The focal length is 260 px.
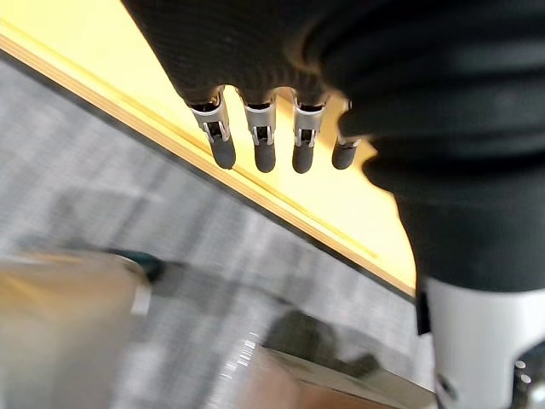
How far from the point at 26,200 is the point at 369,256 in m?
0.58

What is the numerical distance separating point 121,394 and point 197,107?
51.8cm

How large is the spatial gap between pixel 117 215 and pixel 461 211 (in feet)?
1.74

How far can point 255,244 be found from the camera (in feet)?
1.85

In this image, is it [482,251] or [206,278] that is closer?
[482,251]

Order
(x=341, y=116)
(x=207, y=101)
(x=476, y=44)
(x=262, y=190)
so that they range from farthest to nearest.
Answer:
(x=262, y=190), (x=207, y=101), (x=341, y=116), (x=476, y=44)

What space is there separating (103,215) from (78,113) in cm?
19.0

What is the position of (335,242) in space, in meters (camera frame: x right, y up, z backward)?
(0.092, -0.051, -0.437)

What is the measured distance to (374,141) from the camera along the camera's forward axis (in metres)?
0.06

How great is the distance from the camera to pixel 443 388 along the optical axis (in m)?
0.06

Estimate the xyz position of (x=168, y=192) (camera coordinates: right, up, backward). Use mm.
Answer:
(-223, 40, -505)

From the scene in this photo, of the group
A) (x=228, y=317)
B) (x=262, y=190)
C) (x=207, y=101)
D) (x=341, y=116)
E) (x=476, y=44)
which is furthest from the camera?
(x=228, y=317)

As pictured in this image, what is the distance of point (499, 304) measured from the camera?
4.8 cm

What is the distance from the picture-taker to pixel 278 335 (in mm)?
560

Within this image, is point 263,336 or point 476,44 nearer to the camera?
point 476,44

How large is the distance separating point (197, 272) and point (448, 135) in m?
0.52

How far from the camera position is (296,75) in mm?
79

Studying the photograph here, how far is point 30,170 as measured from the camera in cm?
42.2

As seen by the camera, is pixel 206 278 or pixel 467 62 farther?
pixel 206 278

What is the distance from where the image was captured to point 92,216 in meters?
0.45

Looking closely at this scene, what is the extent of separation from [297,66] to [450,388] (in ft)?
0.29

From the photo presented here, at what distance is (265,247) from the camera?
0.57 meters

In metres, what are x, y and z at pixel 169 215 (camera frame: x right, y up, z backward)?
(-0.218, -0.005, -0.498)
